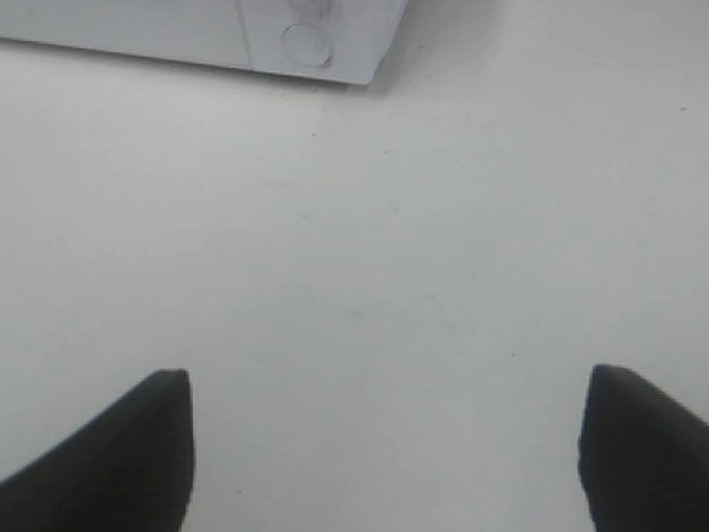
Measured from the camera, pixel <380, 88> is 52.9 cm away.
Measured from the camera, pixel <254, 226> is 45.6 cm away.
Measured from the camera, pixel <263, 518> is 34.8 cm away.
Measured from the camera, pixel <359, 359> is 39.3 cm away.
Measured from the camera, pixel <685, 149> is 47.0 cm away.
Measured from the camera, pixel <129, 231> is 46.1 cm away.
